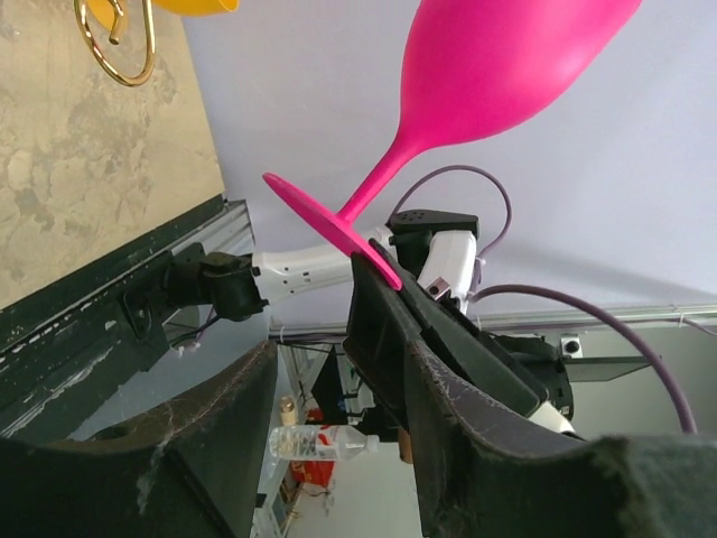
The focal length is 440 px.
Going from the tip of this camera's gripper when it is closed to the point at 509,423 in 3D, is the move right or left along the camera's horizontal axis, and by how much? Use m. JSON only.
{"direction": "right", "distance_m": 0.034}

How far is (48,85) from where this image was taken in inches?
18.33

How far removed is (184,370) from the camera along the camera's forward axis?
658 millimetres

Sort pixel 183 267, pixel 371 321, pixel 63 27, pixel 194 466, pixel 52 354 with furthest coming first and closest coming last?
pixel 183 267, pixel 63 27, pixel 52 354, pixel 371 321, pixel 194 466

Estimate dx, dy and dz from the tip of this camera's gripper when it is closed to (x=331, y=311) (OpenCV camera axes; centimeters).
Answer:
(-6.4, 5.8, 80.3)

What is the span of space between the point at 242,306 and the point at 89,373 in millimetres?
192

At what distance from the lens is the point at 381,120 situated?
0.769 meters

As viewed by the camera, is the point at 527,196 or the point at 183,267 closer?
the point at 183,267

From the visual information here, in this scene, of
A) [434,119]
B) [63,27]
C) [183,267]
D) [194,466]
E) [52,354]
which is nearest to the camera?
[194,466]

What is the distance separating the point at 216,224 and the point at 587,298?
2.349ft

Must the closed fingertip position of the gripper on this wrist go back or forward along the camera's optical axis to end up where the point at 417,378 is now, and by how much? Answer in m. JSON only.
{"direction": "back", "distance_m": 0.037}

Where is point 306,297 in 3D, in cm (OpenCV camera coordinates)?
(-12.5, 5.4, 94.7)

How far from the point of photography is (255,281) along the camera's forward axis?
1.914 ft

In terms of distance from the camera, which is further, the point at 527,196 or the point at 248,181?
the point at 248,181

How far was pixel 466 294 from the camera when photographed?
486 mm

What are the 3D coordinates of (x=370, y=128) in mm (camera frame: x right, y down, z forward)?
(11, -258, 778)

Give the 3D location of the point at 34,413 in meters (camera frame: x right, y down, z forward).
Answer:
(-0.323, 0.137, 0.421)

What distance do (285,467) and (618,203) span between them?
887 mm

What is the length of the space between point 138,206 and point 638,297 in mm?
873

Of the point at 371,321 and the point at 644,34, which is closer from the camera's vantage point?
the point at 371,321

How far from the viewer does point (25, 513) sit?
4.0 cm

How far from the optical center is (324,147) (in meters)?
0.809

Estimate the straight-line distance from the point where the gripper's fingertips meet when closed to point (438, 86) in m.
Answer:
0.111

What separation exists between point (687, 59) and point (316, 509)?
3.040 metres

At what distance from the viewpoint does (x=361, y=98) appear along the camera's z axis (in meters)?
0.760

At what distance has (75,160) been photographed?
1.622 ft

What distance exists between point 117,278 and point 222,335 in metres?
0.255
